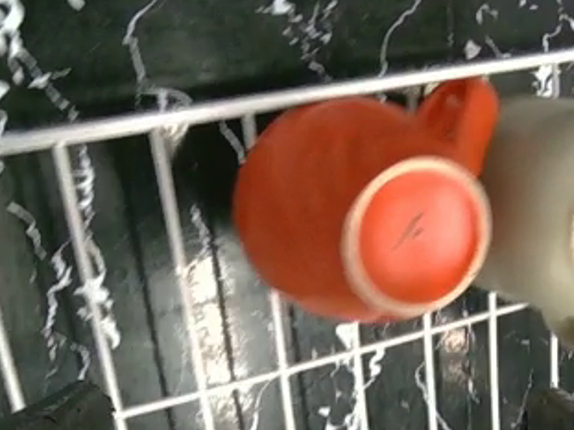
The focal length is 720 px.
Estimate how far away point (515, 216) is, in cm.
19.6
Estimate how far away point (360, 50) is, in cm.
25.7
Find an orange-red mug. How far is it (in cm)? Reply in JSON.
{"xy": [362, 218], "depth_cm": 16.5}
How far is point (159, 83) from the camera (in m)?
0.23
